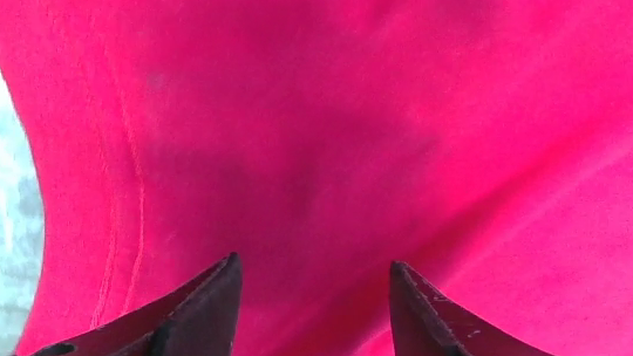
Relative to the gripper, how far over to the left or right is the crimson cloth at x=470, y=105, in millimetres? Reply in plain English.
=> Measured sideways from the fingers, the position of the crimson cloth at x=470, y=105 is 51 mm to the right.
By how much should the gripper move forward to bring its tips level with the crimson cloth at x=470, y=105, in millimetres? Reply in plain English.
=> The gripper's remaining advance to be level with the crimson cloth at x=470, y=105 is 44 mm.
